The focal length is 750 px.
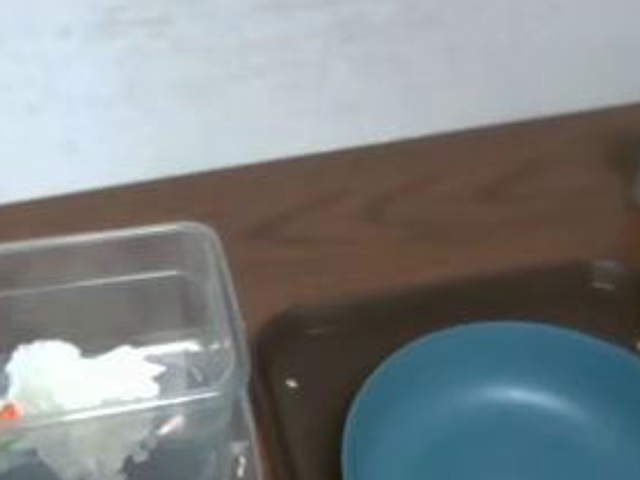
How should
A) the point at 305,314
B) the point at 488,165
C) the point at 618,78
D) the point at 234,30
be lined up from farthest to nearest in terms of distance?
the point at 618,78 → the point at 488,165 → the point at 234,30 → the point at 305,314

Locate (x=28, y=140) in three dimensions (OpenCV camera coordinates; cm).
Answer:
(-23.6, -8.0, 58.5)

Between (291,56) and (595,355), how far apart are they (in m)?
0.34

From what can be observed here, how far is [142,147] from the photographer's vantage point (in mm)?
623

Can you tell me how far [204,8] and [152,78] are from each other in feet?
0.23

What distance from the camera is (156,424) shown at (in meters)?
0.34

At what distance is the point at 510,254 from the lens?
581mm

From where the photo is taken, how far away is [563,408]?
44.6cm

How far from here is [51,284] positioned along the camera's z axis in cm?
43.1

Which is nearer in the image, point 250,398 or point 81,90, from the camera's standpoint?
point 250,398

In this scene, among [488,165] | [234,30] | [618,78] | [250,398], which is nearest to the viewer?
[250,398]

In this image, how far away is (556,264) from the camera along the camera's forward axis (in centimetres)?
54.8

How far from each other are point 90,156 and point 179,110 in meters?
0.08

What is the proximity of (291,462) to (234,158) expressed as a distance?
1.040ft

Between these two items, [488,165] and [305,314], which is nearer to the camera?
[305,314]

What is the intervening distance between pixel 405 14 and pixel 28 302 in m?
0.39

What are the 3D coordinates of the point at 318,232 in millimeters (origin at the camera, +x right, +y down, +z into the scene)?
(-3, -6, 593)

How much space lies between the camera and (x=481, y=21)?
660 mm

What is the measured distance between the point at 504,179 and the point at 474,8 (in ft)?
0.48

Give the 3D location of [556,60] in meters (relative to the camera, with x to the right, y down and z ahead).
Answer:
(0.214, -0.163, 0.711)

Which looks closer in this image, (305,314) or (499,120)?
(305,314)

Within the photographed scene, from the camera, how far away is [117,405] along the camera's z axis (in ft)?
1.08

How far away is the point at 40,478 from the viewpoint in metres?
0.35
